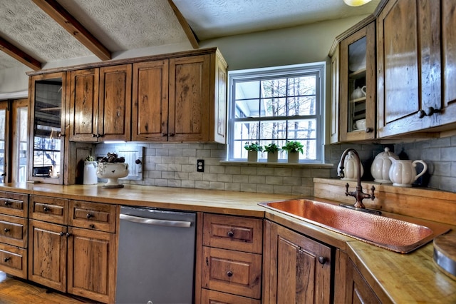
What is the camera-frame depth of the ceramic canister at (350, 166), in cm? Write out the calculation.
Edges: (350, 151), (350, 180)
Physical span across the view ≈ 23.7 cm
Span in the image = 180 - 151 = 29 px
Focal length ≈ 200 px
Depth = focal length · physical span / span in the image = 200 · 23.7 / 29 = 163.4 cm
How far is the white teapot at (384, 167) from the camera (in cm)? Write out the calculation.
Edges: (389, 147), (377, 182)
Physical span across the view ≈ 28.0 cm
Span in the image = √((389 - 377)² + (182 - 147)²) = 37 px
Depth = focal length · physical span / span in the image = 200 · 28.0 / 37 = 151.4 cm
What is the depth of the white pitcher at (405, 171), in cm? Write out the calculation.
Edges: (389, 170), (426, 169)
Physical span across the view ≈ 23.5 cm
Span in the image = √((426 - 389)² + (170 - 169)²) = 37 px
Depth = focal length · physical span / span in the image = 200 · 23.5 / 37 = 127.0 cm
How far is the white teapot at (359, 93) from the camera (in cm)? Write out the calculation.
Edges: (351, 94), (366, 94)
Physical span across the view ≈ 10.6 cm
Span in the image = 366 - 351 = 15 px
Depth = focal length · physical span / span in the image = 200 · 10.6 / 15 = 141.3 cm
